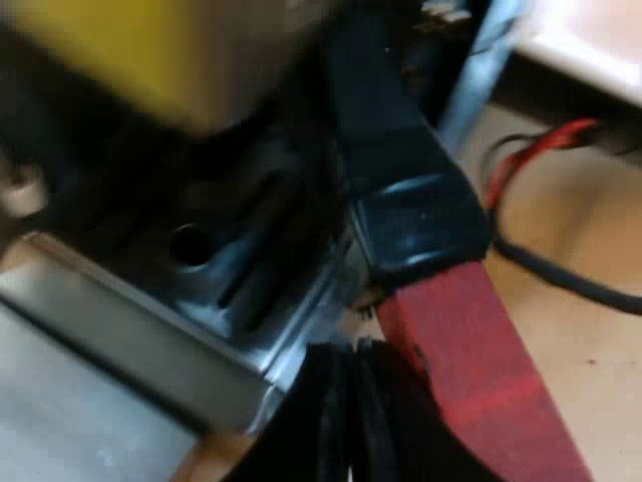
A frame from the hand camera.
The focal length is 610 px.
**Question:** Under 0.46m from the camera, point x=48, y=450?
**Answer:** Yes

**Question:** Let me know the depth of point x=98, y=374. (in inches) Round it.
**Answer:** Measured from the camera, point x=98, y=374 is 9in away.

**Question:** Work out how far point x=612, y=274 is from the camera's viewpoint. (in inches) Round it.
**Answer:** Point x=612, y=274 sits 13in from the camera.

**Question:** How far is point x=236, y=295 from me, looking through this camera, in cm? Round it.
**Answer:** Relative to the camera, point x=236, y=295 sits at a depth of 24cm.

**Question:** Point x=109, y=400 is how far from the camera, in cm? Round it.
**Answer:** Point x=109, y=400 is at a depth of 22cm.

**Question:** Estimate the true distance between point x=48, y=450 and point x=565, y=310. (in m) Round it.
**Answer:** Straight-line distance, point x=48, y=450 to point x=565, y=310: 0.25m.

